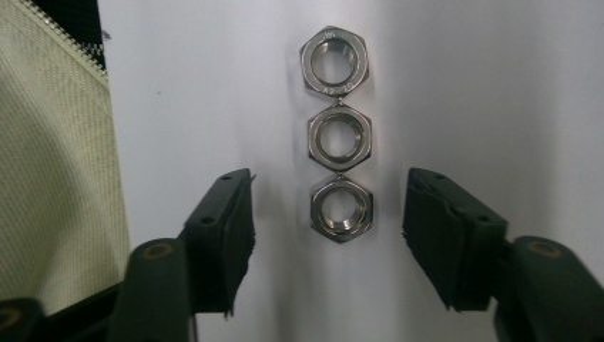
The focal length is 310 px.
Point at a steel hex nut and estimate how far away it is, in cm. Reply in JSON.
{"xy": [341, 231], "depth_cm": 11.0}
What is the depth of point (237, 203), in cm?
7.8
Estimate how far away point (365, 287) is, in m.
0.116
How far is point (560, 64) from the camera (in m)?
0.105
